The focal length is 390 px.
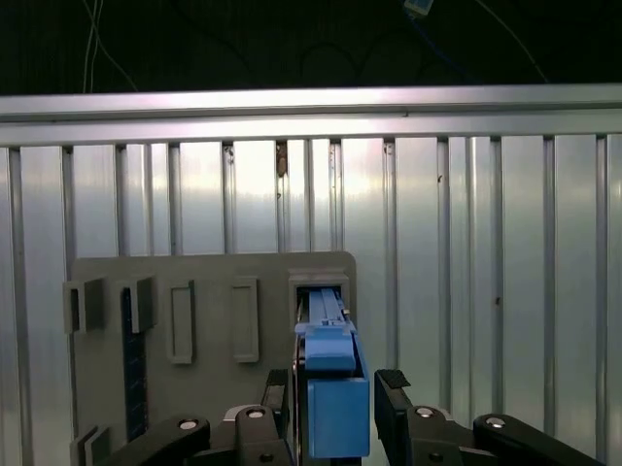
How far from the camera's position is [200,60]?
1041mm

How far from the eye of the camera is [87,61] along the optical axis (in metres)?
1.048

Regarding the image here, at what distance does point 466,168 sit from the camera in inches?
11.34

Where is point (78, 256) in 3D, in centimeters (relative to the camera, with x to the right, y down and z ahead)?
(-17.3, 1.5, 28.8)

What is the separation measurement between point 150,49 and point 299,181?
3.261 ft

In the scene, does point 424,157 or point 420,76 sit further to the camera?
point 420,76

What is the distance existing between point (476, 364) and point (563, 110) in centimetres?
20.2

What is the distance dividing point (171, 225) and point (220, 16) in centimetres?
99.1

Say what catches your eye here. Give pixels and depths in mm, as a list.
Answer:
- fixture [214, 282]: 279 mm

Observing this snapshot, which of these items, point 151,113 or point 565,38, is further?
point 565,38

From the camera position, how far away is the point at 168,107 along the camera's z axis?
28.4 cm

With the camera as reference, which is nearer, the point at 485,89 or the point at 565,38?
the point at 485,89

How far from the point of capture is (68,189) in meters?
0.289

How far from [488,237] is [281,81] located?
0.877 metres

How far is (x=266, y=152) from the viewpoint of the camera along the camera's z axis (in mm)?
287

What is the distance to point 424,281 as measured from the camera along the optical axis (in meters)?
0.290

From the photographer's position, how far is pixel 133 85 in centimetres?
105.2

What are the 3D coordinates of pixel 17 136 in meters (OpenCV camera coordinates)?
(-0.218, -0.076, 0.285)
